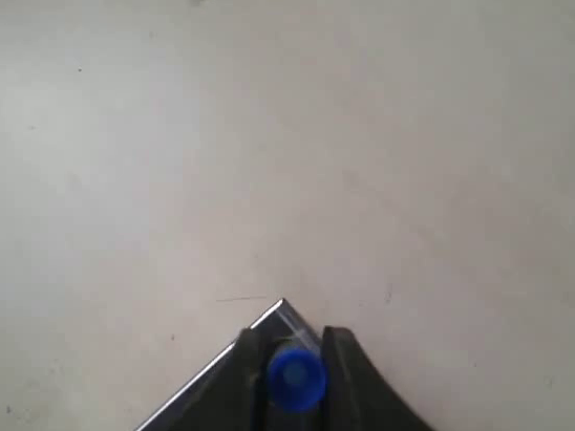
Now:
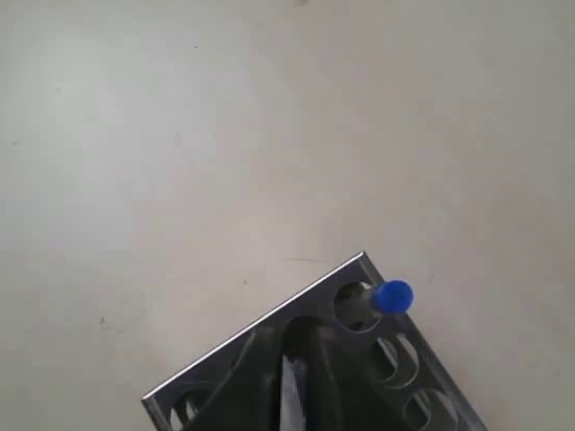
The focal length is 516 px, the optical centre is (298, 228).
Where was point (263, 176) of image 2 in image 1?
[179, 209]
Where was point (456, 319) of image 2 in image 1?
[419, 339]
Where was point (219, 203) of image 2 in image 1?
[131, 249]
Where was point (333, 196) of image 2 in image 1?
[261, 220]
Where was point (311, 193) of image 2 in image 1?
[236, 220]
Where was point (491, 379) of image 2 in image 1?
[467, 402]
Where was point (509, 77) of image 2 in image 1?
[439, 55]
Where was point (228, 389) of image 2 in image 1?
on the gripper
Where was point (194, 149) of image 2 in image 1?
[94, 190]
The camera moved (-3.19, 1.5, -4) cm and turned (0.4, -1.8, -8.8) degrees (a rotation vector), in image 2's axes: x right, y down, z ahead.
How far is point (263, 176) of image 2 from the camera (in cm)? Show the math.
Match in image 1: (179, 209)
Lens distortion: small
Without the rotation = (179, 209) rotated by (-0.4, 1.8, 8.8) degrees = (200, 196)
Parallax in x = 200 - 263 = -63 px
Pixels from centre = 200 - 298 = -98 px
Depth = (focal length * move right - pixels from centre * move ahead) / parallax = (516 * (-3.19) - (-98) * (-4)) / (-63) = (-1646.04 - 392) / (-63) = -2038.04 / (-63) = 32.3 cm
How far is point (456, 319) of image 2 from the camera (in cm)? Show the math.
Match in image 1: (419, 339)
Lens distortion: small
Without the rotation = (419, 339) rotated by (-0.4, 1.8, 8.8) degrees = (417, 362)
Parallax in y = 362 - 319 = 43 px
Pixels from centre = 362 - 228 = 134 px
Depth = (focal length * move down - pixels from centre * move ahead) / parallax = (516 * 1.5 - 134 * (-4)) / 43 = (774 - (-536)) / 43 = 1310 / 43 = 30.5 cm
